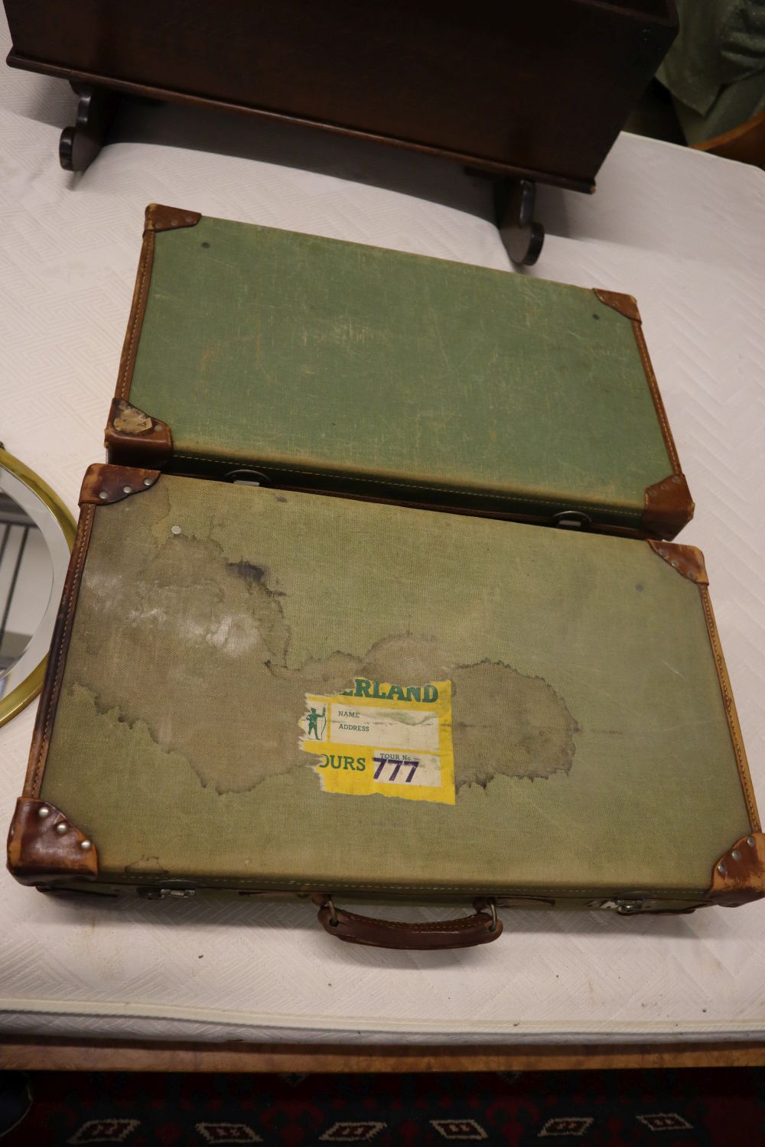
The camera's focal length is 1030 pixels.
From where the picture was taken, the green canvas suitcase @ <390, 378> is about 1.038 m away.
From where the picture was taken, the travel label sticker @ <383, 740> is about 0.856 m away.
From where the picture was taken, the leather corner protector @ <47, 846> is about 0.776 m away.
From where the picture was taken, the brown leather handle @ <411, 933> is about 0.832 m away.
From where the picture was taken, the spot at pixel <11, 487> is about 1.025 m away.
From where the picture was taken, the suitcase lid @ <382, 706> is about 0.867 m away.
